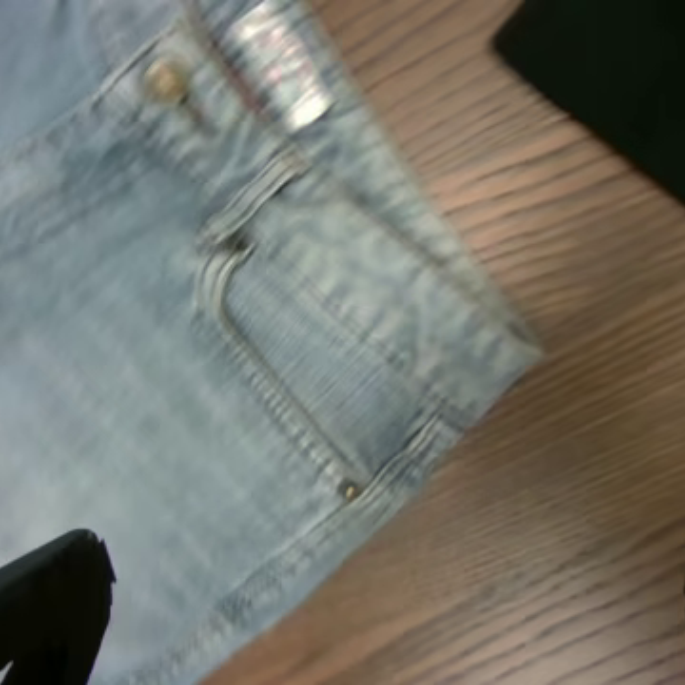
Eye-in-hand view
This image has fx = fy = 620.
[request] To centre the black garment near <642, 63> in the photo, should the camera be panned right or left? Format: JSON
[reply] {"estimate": "right"}
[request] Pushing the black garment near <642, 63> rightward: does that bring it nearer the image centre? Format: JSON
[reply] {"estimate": "no"}
